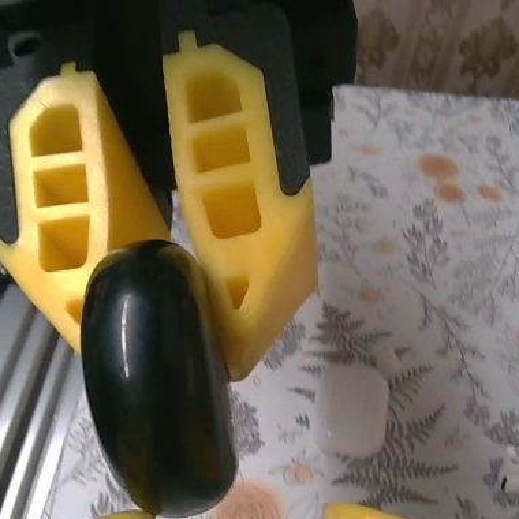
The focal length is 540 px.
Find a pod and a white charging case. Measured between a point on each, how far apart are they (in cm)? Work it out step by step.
Pod: pixel (160, 376), depth ≈ 8.0 cm
White charging case: pixel (351, 410), depth ≈ 32.6 cm
Difference in the image plane ≈ 9.4 cm
Depth difference = 32.6 - 8.0 = 24.6 cm
Straight-line distance = √(difference in the image plane² + depth difference²) = √(9.4² + 24.6²) = 26.3 cm
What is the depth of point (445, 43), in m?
0.64
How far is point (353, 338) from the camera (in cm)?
38.0
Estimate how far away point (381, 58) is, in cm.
65.5
